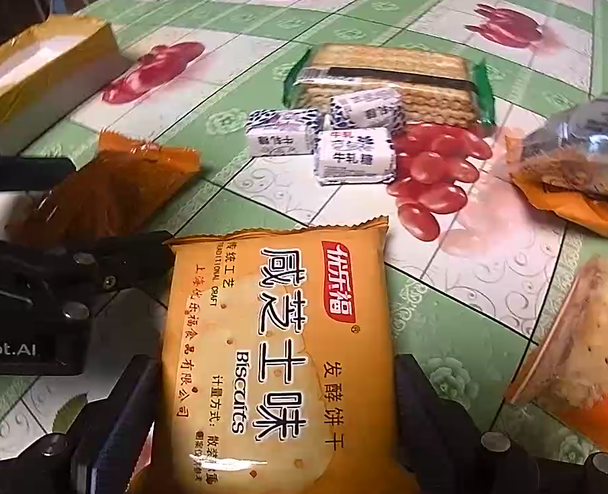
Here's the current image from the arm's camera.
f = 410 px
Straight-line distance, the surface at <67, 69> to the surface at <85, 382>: 21.2 cm.
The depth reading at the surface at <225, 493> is 8.8 cm.
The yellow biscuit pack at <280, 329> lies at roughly 11.4 cm from the camera.
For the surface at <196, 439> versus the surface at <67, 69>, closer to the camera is the surface at <196, 439>.
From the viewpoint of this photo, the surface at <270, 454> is 9.3 cm away.
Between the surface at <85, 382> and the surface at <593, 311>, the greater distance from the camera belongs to the surface at <85, 382>.
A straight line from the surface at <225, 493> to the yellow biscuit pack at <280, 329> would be 4.8 cm long.
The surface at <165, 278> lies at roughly 15.4 cm from the camera.
